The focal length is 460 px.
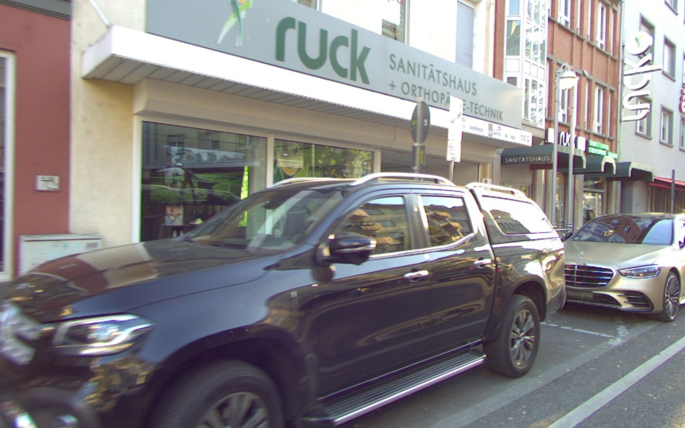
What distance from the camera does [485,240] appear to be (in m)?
4.07

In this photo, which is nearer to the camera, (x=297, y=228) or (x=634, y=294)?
(x=297, y=228)

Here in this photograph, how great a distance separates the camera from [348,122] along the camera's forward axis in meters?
7.87

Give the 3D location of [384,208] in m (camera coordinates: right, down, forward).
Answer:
(0.33, -0.04, 3.76)

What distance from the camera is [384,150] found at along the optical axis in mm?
9505

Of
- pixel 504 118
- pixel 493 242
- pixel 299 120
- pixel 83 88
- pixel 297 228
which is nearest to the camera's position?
pixel 297 228

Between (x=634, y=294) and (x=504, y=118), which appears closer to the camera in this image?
(x=634, y=294)

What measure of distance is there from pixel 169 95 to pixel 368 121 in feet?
11.8

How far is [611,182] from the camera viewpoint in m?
17.6

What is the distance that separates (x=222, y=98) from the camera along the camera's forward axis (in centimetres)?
630

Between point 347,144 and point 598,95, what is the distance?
40.3ft

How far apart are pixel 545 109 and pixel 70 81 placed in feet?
37.7

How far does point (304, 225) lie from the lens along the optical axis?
299 cm

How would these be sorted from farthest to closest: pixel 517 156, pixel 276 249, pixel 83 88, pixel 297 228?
pixel 517 156 > pixel 83 88 > pixel 297 228 > pixel 276 249

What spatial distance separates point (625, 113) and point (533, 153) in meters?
8.76

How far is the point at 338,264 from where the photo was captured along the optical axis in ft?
14.7

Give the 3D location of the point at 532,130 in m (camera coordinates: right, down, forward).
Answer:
(4.94, -2.10, 12.36)

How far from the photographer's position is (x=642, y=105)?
56.9 ft

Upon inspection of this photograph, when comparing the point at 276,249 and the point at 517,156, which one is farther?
the point at 517,156

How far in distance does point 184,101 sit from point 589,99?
14.7 meters

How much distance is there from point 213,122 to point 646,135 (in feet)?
64.7

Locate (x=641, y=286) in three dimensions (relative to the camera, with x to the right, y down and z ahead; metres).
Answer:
(4.01, 0.94, 6.43)

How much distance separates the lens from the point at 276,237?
125 inches
